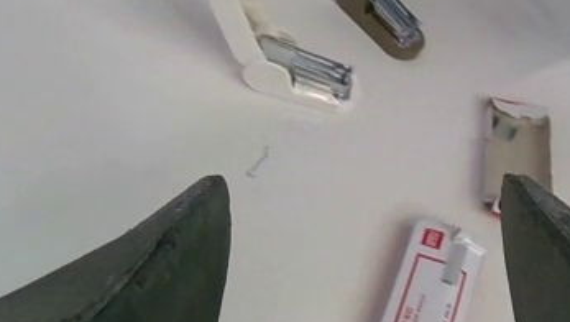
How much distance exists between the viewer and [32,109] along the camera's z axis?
0.357 m

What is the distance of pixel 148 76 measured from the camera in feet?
1.247

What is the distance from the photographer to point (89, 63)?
1.238ft

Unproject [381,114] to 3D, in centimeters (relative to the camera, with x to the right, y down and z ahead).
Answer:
(5.6, -2.7, 39.9)

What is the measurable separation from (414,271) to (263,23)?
150 mm

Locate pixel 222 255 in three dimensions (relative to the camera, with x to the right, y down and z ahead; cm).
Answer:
(-1.2, 1.8, 14.5)

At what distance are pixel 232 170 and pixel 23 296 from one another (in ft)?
0.882

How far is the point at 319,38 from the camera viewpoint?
41.8cm

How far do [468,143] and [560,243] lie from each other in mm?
309

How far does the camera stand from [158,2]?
0.408m

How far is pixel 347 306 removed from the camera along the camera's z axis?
0.337m

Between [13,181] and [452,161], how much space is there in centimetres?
22.2

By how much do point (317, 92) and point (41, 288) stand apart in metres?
0.301

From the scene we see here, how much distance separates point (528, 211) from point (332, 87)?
0.270 m

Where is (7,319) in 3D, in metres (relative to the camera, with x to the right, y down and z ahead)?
(-0.030, 0.017, 0.083)

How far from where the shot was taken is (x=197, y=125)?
37.1 centimetres

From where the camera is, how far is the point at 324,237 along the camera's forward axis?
0.353 metres

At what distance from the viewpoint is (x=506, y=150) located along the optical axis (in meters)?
0.401
